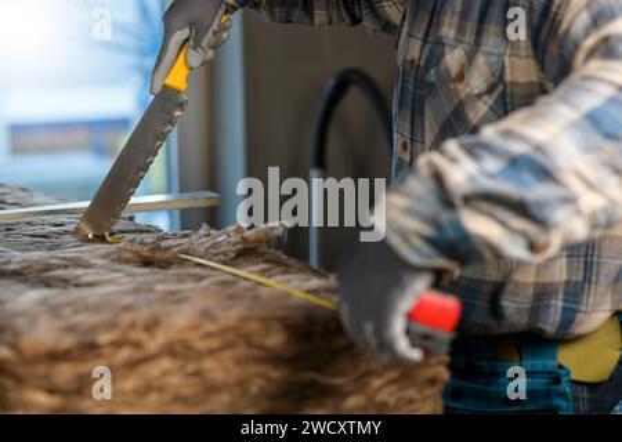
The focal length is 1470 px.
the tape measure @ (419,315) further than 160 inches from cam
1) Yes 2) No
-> 2)
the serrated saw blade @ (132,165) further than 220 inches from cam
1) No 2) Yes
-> 1)
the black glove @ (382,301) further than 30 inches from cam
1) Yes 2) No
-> 1)
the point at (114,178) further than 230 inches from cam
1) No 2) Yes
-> 1)
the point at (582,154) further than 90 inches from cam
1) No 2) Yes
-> 1)
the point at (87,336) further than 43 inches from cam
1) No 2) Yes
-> 2)
